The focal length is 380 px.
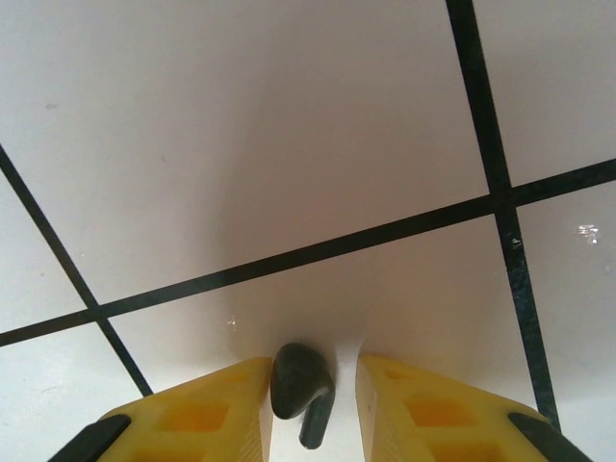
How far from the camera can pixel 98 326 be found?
101mm

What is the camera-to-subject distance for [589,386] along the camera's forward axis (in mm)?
83

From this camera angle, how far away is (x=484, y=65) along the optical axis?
6.4cm

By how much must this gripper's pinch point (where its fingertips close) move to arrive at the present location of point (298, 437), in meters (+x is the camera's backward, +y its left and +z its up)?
(-0.010, 0.005, -0.021)

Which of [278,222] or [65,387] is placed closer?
[278,222]

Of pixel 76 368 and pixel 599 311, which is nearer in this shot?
pixel 599 311

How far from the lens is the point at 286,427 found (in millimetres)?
103

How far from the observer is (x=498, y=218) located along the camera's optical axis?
0.073m

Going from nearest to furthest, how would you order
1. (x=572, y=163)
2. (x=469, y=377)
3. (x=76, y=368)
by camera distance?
(x=572, y=163) < (x=469, y=377) < (x=76, y=368)

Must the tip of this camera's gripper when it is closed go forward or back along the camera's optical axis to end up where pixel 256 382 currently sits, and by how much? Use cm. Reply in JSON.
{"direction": "back", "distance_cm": 1.8}

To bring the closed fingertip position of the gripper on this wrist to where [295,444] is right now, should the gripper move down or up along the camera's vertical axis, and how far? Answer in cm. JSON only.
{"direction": "down", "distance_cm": 2.3}

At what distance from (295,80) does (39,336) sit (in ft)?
0.327

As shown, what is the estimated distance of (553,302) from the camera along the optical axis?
3.04 inches

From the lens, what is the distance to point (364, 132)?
0.233 ft

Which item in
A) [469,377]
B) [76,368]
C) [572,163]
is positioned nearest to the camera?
[572,163]

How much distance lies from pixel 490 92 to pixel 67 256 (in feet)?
0.328

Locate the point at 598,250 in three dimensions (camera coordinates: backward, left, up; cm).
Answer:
(-7.2, -5.5, -0.3)

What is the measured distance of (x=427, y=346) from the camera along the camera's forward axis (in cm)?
8.6

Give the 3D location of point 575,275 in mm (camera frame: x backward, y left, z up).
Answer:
(-74, -53, -8)

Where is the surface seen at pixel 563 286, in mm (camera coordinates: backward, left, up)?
(-76, -51, -10)

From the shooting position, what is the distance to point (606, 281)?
0.242 ft

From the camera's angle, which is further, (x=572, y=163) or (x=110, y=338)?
(x=110, y=338)

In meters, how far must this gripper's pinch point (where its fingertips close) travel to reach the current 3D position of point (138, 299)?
0.048

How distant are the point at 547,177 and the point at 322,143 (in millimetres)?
42
